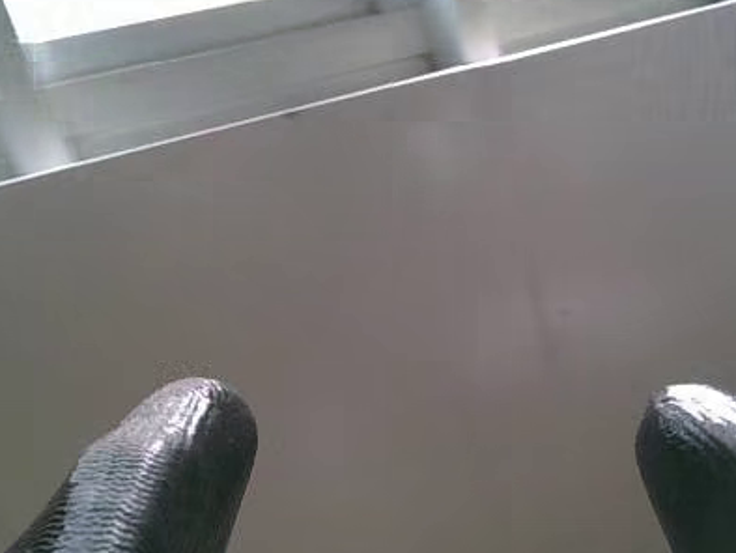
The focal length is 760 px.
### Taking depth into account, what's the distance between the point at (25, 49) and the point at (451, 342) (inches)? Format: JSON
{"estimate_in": 7.9}

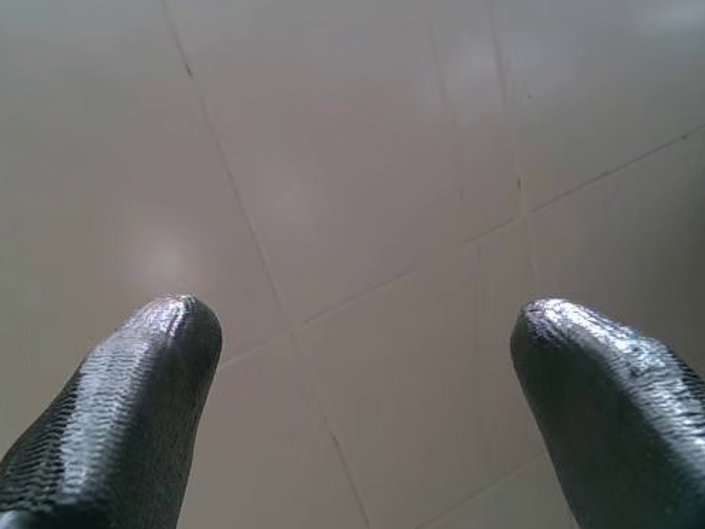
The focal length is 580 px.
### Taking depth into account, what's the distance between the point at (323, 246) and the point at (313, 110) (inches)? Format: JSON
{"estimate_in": 3.5}

